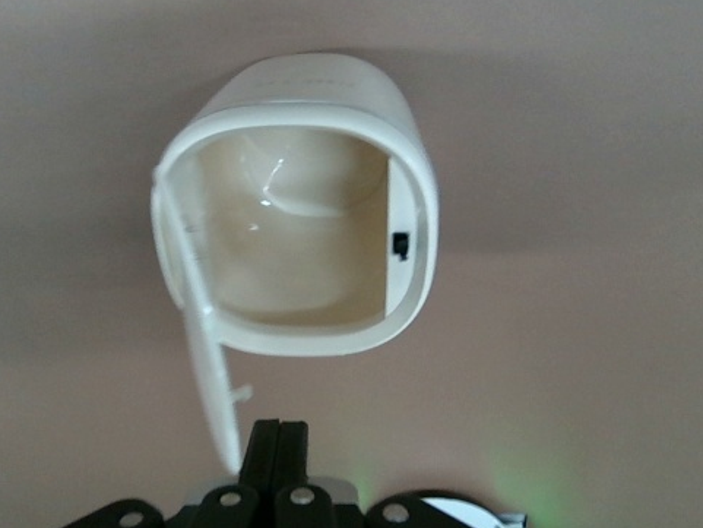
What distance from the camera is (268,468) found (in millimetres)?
124

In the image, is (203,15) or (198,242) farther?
(203,15)

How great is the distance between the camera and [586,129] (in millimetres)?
364

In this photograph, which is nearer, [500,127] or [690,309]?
[500,127]

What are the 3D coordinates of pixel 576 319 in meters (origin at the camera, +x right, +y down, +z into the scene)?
(0.174, 0.043, 0.448)

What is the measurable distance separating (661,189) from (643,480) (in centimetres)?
30.8

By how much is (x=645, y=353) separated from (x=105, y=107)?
1.469 ft

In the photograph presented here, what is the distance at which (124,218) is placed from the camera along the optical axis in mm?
412

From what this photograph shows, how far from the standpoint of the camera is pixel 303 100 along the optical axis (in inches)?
9.29

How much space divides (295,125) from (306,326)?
118 millimetres

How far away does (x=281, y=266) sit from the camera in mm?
360

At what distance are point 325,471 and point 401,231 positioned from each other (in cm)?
37.8

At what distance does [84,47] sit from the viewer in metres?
0.34

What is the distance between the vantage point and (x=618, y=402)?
49.5 centimetres

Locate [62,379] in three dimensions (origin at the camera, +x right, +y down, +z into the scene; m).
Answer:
(-0.267, 0.107, 0.508)

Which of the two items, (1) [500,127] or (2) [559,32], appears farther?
(1) [500,127]

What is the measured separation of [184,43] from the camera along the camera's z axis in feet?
1.12

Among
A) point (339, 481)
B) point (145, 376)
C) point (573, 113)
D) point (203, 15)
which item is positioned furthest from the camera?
point (339, 481)

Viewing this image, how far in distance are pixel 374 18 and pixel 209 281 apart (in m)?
0.18

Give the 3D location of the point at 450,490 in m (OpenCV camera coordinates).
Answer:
(0.098, 0.224, 0.571)

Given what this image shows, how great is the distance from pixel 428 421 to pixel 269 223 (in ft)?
0.81

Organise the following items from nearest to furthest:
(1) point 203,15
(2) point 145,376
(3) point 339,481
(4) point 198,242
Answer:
(4) point 198,242 < (1) point 203,15 < (2) point 145,376 < (3) point 339,481

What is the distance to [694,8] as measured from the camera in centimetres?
32.3
